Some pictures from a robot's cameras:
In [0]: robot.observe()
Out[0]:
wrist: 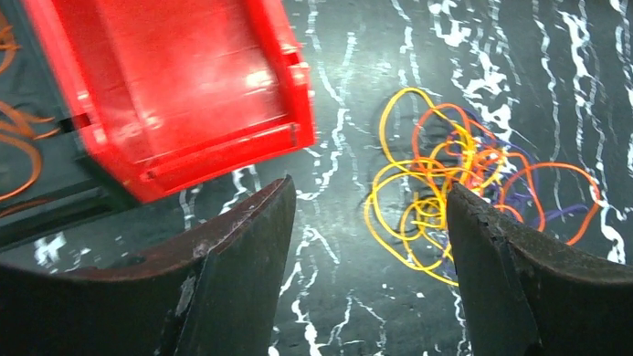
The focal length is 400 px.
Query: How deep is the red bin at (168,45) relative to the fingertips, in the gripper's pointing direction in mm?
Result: 150
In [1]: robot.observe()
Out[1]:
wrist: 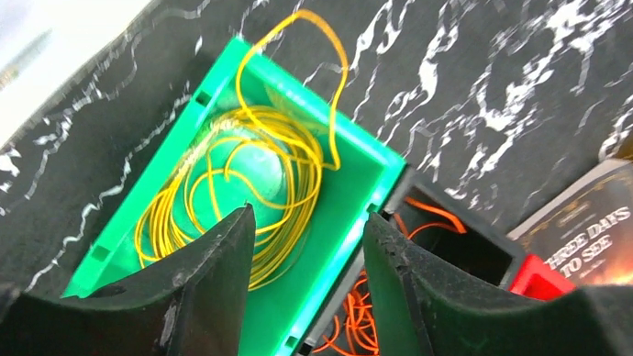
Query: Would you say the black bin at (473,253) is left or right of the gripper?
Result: right
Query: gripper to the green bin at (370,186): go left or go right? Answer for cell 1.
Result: right
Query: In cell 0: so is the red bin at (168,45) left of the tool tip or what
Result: Yes
